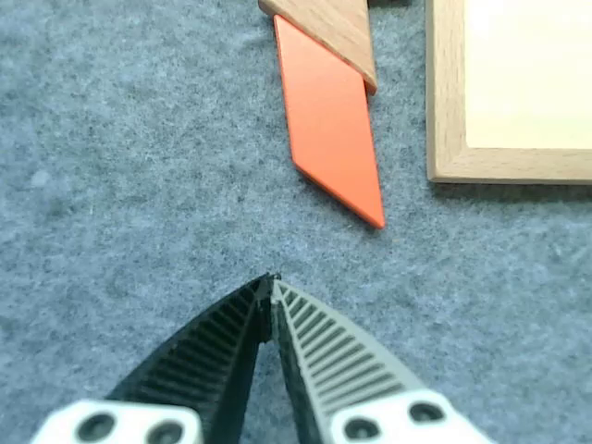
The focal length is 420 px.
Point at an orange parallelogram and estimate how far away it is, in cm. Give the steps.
Pixel: (329, 129)
Opposite edges: (288, 127), (368, 115)
Size in the image = sqrt((368 - 288)^2 + (127 - 115)^2) = 81 px
Actual size: about 2.5 cm
Depth = focal length * actual size / size in the image = 420 * 2.5 / 81 = 13.0 cm
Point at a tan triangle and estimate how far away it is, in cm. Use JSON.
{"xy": [338, 23], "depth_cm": 13.1}
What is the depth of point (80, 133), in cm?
13.8
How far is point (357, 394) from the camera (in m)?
0.081
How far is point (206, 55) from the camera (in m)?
0.139
